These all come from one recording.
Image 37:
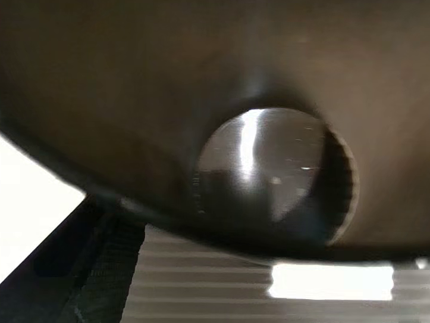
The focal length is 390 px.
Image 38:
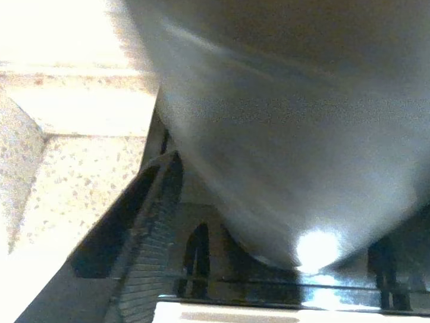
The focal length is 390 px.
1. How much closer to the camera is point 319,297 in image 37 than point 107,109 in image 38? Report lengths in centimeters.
10.9 cm
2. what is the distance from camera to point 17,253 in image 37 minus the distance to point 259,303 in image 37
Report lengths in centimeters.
approximately 7.4 cm
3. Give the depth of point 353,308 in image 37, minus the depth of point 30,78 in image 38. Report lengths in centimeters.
-10.1 cm
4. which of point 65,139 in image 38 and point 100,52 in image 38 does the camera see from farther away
point 65,139 in image 38
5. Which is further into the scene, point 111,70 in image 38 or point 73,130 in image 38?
point 73,130 in image 38
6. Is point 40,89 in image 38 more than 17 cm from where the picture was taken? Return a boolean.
true
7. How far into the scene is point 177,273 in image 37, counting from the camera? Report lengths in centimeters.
approximately 13.2 cm
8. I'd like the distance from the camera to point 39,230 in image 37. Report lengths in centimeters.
approximately 20.5 cm
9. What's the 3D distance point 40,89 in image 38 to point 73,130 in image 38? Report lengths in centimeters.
approximately 3.1 cm
